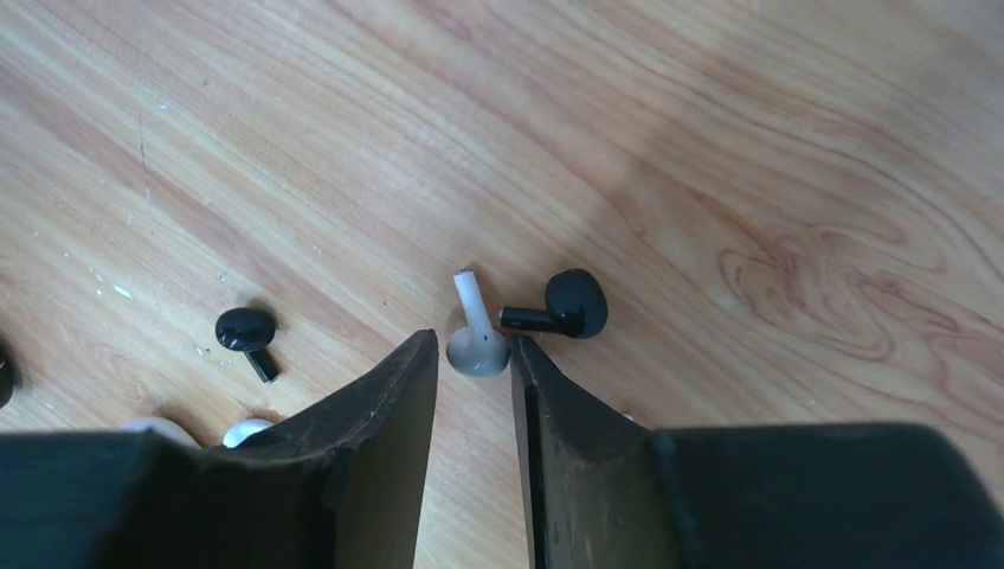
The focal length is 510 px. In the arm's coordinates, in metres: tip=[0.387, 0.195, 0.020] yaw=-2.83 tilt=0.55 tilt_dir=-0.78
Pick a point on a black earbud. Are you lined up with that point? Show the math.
Black earbud: at (573, 317)
Spot straight below the gripper: (476, 343)
Gap right in the image ≈ 0.028 m
Gap up in the image ≈ 0.015 m
Image right, in the arm's axes = (cos(yaw), sin(yaw)) = (cos(-2.83), sin(-2.83)) = (-0.952, -0.307)
Image up, in the arm's axes = (-sin(yaw), cos(yaw)) = (0.307, -0.952)
Move = gap right * image right + gap up * image up = 0.028 * (-0.952, -0.307) + 0.015 * (0.307, -0.952) = (-0.022, -0.023) m
New position = tip + move = (0.387, 0.195) + (-0.022, -0.023) = (0.365, 0.172) m
Distance to move = sqrt((-0.022)^2 + (-0.023)^2) = 0.032 m
Lined up (within 0.02 m)? 0.032 >= 0.02, so no
